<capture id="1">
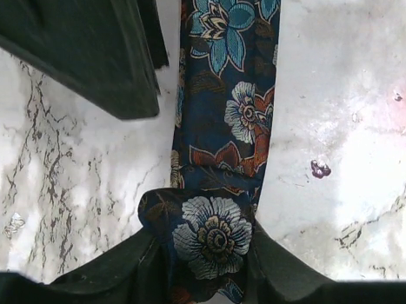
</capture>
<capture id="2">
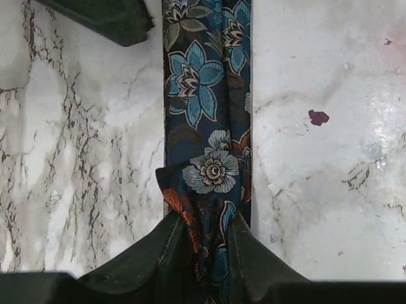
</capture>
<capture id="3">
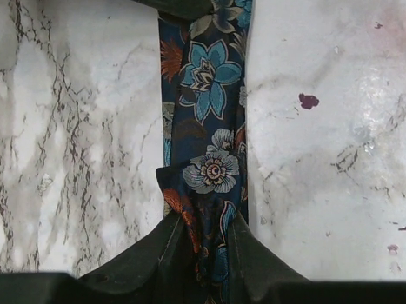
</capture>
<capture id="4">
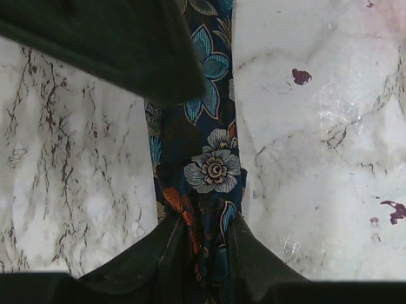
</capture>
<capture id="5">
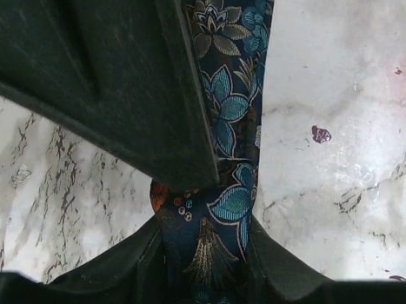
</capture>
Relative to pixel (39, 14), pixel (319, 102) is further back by 8.8 centimetres.
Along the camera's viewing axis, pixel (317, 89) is 16.2 centimetres out.
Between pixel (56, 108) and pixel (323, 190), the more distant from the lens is pixel (323, 190).
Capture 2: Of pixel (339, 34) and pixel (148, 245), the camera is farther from pixel (339, 34).
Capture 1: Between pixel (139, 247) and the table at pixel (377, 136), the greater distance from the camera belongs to the table at pixel (377, 136).
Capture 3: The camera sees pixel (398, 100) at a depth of 15.2 centimetres.
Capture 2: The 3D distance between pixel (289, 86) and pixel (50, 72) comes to 13.6 centimetres.
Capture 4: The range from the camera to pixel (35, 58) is 17.4 centimetres.
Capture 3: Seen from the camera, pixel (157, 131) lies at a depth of 17.5 centimetres.
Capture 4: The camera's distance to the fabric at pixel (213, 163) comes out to 14.3 centimetres.
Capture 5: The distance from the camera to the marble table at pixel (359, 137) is 15.5 centimetres.
